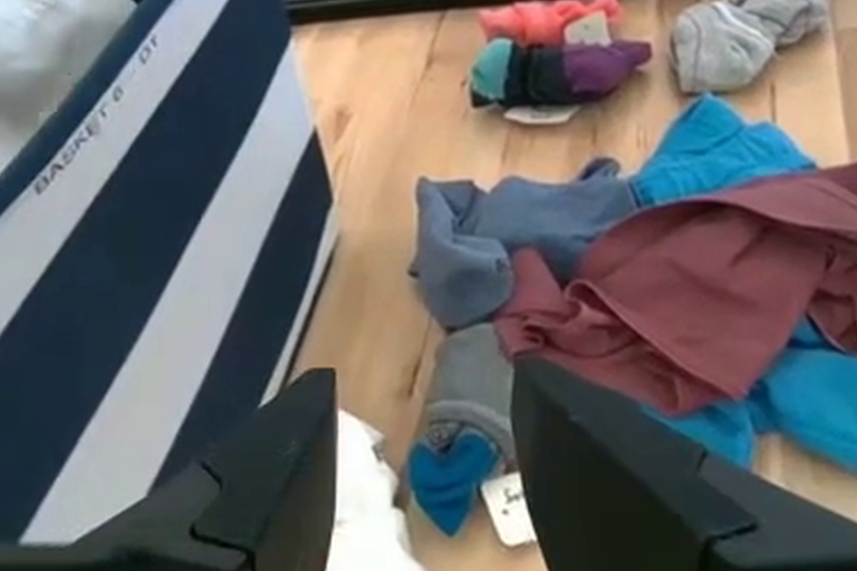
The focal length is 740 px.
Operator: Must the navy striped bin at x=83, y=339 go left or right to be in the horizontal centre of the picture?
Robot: right
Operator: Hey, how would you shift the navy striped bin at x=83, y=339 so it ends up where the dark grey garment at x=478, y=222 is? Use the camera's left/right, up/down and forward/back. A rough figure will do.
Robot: right 18 centimetres, up 6 centimetres and forward 18 centimetres
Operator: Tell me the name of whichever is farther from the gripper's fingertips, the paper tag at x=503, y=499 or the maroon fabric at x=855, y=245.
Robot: the maroon fabric
